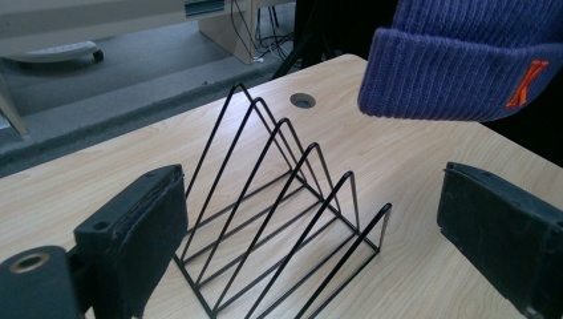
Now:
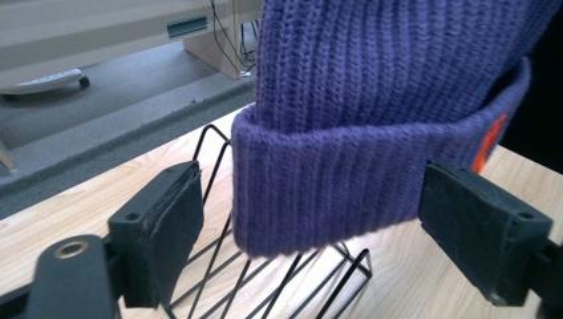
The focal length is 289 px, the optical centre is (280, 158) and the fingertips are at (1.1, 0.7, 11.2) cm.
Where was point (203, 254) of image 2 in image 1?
[219, 217]
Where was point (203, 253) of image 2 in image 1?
[219, 215]
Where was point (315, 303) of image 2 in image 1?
[320, 273]
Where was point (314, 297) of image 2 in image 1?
[320, 267]
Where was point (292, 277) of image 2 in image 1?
[301, 247]
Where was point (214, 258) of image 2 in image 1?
[229, 221]
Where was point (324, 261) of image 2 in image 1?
[333, 234]
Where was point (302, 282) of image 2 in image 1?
[310, 252]
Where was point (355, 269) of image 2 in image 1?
[360, 244]
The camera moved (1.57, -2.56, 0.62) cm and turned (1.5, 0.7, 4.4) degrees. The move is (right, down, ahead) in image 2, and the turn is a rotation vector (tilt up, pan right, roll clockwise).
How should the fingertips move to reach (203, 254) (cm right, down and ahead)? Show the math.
Same point in image 1: (219, 217)
Lens distortion: small
Corrected for the turn = (219, 217) rotated by (-1.5, -0.7, -4.4) degrees = (220, 230)
Disparity in y = 230 - 254 = -24 px
Pixels from centre = 230 - 158 = 72 px
Depth = (focal length * move down - pixels from centre * move ahead) / disparity = (289 * (-2.56) - 72 * 0.62) / (-24) = (-739.84 - 44.64) / (-24) = -784.48 / (-24) = 32.7 cm
Right of the camera = (x - centre x) * depth / focal length = (203 - 280) * 32.7 / 289 = -8.7 cm
Down from the camera = (y - centre y) * depth / focal length = (254 - 158) * 32.7 / 289 = 10.9 cm
From the fingertips = (right, down, depth) - fingertips = (-8.7, 10.9, 32.7) - (1.1, 0.7, 11.2) = (-9.8, 10.2, 21.5) cm
Between the fingers? no
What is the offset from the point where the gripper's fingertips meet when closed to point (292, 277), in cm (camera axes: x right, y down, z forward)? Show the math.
Same point in image 1: (301, 247)
Lens distortion: small
Corrected for the turn = (301, 247) rotated by (-1.5, -0.7, -4.4) degrees = (305, 253)
Disparity in y = 253 - 277 = -24 px
Pixels from centre = 253 - 158 = 95 px
Depth = (focal length * move down - pixels from centre * move ahead) / disparity = (289 * (-2.56) - 95 * 0.62) / (-24) = (-739.84 - 58.9) / (-24) = -798.74 / (-24) = 33.3 cm
Right of the camera = (x - centre x) * depth / focal length = (292 - 280) * 33.3 / 289 = 1.4 cm
Down from the camera = (y - centre y) * depth / focal length = (277 - 158) * 33.3 / 289 = 13.7 cm
From the fingertips = (right, down, depth) - fingertips = (1.4, 13.7, 33.3) - (1.1, 0.7, 11.2) = (0.3, 13.0, 22.1) cm
Between the fingers? no
